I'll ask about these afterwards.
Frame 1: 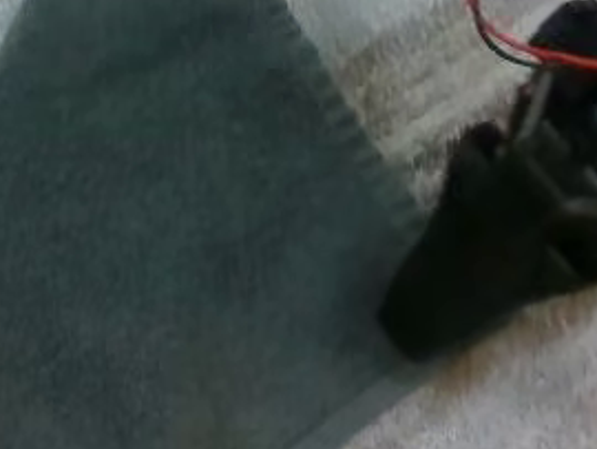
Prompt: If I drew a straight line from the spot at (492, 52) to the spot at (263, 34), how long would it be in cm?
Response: 9cm

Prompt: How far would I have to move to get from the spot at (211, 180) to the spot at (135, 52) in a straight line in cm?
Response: 6cm

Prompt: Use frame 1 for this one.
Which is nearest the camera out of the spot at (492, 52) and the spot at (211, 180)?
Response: the spot at (211, 180)

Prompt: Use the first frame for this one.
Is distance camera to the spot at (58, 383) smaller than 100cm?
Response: yes

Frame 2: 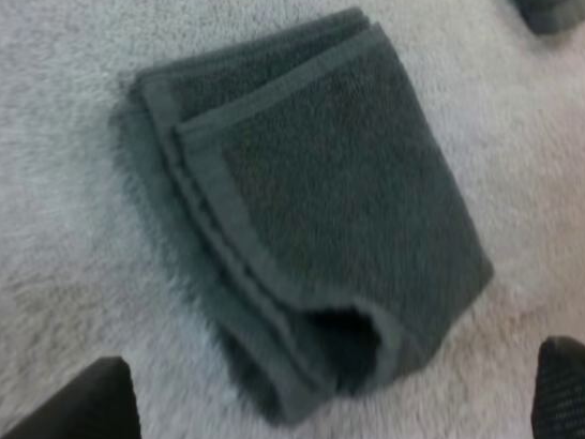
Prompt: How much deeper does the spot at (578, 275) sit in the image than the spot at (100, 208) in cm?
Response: 18cm

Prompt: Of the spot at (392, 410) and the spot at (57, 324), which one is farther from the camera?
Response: the spot at (392, 410)

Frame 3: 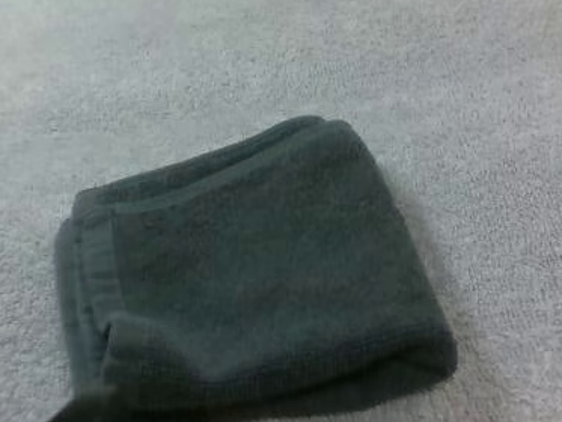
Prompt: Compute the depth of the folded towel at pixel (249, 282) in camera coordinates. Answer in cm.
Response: 39cm

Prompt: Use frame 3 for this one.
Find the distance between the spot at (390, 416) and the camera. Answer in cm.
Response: 36cm

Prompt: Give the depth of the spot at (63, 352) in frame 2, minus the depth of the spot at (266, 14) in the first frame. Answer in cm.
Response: -28cm

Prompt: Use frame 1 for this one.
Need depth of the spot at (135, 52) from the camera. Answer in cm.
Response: 48cm

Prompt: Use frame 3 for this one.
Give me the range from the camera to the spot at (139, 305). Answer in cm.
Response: 39cm

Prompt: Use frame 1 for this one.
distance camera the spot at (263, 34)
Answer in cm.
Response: 49cm

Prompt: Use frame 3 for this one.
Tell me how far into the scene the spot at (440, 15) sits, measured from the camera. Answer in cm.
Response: 54cm

